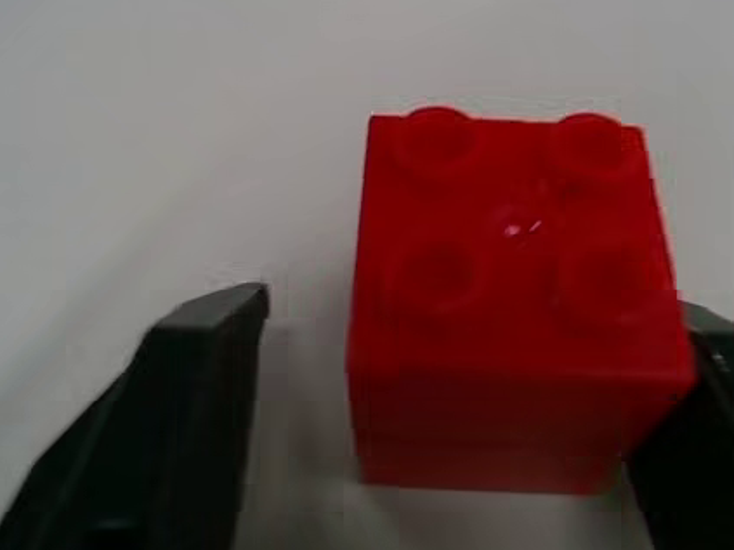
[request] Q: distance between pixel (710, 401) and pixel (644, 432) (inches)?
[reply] 0.4
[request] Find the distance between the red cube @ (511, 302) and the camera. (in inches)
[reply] 2.6
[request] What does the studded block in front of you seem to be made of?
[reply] It seems to be made of shiny plastic.
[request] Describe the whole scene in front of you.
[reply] A red toy building brick with four round studs on top sits on a plain, pale grey surface. My two dark gripper fingers are on either side of it, at the lower left and lower right. Nothing else is in view.
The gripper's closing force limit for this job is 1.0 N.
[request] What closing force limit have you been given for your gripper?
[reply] My gripper's closing force limit is 1.0 N.
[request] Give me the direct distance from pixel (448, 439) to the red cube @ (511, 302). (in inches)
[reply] 0.8
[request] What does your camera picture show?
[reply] It shows a red studded toy brick on a pale surface, between two dark gripper fingers.
